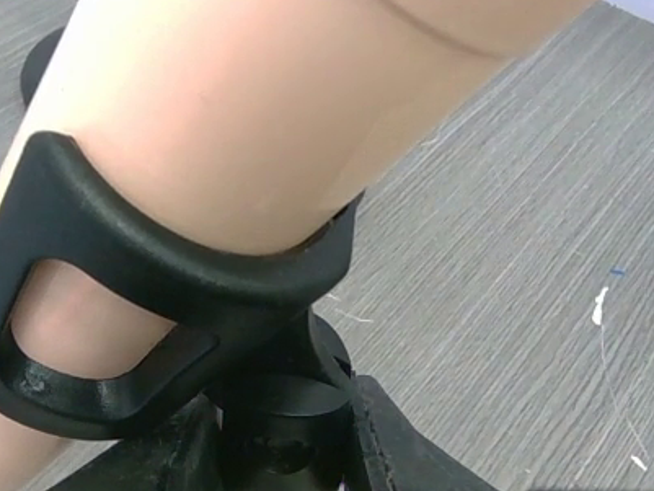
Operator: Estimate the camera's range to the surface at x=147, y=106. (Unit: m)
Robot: The depth is 0.073 m.
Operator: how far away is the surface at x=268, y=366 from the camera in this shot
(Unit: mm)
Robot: Roughly 116 mm from the viewpoint.
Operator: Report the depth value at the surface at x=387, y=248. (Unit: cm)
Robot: Roughly 39.3 cm.
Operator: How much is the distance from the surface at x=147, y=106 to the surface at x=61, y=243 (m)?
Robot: 0.019 m or so.
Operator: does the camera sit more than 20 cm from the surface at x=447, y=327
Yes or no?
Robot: Yes.
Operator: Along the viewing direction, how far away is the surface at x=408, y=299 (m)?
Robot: It's 0.372 m away.
